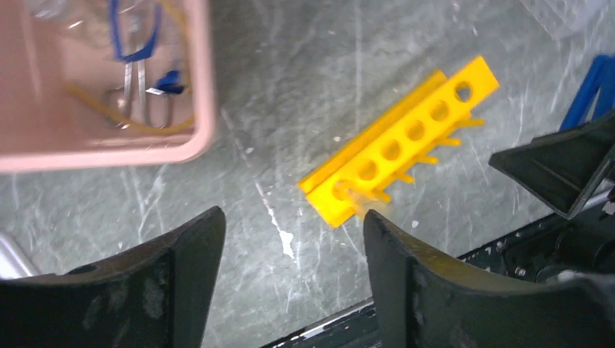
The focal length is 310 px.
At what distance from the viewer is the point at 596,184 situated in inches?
8.55

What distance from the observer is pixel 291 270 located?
423 mm

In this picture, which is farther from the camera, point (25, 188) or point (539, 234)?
point (539, 234)

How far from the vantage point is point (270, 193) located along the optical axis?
406mm

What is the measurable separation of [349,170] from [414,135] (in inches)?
3.07

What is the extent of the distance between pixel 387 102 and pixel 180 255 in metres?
0.360

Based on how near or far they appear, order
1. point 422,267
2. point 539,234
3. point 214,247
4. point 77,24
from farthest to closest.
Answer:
point 539,234 > point 77,24 > point 214,247 > point 422,267

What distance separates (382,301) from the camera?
111mm

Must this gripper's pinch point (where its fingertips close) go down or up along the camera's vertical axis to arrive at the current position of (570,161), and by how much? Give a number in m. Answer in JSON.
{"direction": "up", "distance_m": 0.028}

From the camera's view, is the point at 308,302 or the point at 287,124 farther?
the point at 308,302

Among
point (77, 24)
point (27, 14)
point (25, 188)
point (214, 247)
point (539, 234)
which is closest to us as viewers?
point (214, 247)

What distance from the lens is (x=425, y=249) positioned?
0.096 meters

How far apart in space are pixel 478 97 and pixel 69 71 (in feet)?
1.488

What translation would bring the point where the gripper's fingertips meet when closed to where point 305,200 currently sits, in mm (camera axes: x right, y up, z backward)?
(5, -15, -263)

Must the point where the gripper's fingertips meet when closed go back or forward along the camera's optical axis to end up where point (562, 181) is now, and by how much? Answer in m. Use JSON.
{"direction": "forward", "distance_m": 0.090}

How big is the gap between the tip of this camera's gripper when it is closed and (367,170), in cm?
19.0

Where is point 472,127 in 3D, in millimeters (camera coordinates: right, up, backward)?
(223, 66, -419)

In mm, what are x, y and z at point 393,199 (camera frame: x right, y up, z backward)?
(117, -32, -423)

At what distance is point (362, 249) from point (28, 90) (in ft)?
1.379

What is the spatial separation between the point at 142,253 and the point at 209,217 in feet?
0.127

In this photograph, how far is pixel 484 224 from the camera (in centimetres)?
44.0

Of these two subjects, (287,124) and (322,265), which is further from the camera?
(322,265)

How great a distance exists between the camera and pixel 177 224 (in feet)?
1.314

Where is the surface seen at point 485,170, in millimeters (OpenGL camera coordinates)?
(247, 8, -429)

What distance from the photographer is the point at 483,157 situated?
0.427 metres

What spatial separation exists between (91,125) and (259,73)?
0.211 meters

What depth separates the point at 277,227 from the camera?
1.356ft
